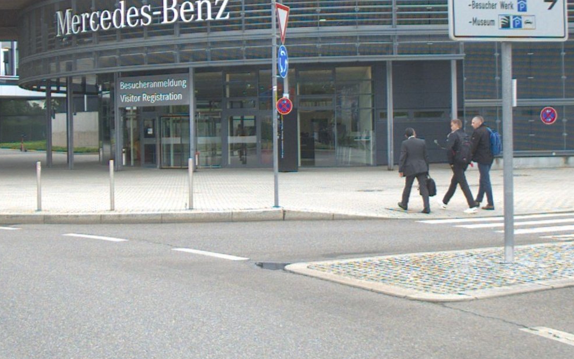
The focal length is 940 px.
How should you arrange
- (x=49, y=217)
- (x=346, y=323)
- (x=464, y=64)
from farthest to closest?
(x=464, y=64) → (x=49, y=217) → (x=346, y=323)

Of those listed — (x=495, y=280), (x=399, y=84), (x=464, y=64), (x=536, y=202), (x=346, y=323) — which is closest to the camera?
(x=346, y=323)

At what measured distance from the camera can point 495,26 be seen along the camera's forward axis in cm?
1074

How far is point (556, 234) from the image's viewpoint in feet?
48.0

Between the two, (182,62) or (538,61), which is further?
(538,61)

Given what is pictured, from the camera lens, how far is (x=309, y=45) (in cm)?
3496

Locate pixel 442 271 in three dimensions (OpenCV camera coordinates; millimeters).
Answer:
(1712, 964, 10615)

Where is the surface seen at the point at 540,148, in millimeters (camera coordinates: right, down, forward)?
(9378, -1098, 35644)

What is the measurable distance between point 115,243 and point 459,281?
5713mm

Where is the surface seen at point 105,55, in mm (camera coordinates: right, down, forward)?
(-7454, -4829, 38231)

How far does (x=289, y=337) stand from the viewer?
7.32 m

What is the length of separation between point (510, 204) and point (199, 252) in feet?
30.2

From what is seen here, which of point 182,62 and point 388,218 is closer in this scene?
point 388,218

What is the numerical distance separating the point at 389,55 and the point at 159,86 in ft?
31.7

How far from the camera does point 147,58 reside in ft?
121

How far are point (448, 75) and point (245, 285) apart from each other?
30639 mm

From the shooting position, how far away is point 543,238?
14.0 metres

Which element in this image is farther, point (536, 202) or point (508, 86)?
point (508, 86)

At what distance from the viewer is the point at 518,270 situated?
416 inches

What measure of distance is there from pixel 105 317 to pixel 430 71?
1271 inches

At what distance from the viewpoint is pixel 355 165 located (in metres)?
38.4

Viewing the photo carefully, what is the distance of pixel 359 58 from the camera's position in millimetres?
34805

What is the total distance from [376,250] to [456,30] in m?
3.44
